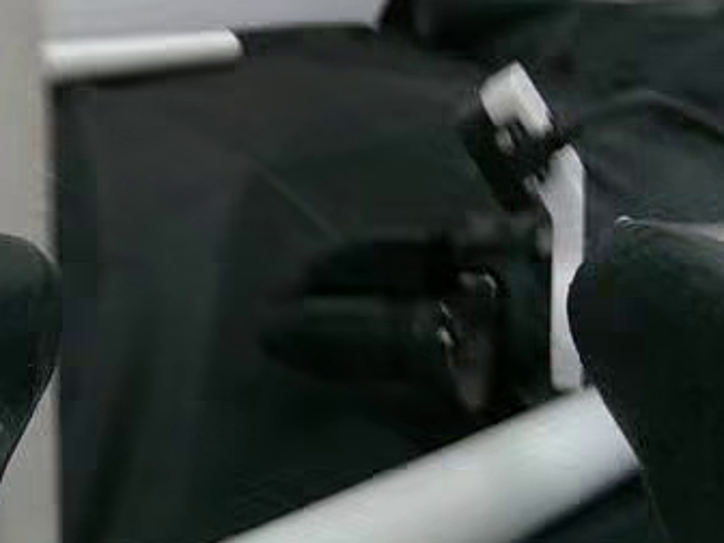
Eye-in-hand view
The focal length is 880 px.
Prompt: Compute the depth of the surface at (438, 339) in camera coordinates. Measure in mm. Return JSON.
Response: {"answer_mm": 301}

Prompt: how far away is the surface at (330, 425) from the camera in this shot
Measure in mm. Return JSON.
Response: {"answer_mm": 309}

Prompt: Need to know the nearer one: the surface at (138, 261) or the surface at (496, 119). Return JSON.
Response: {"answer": "surface at (496, 119)"}

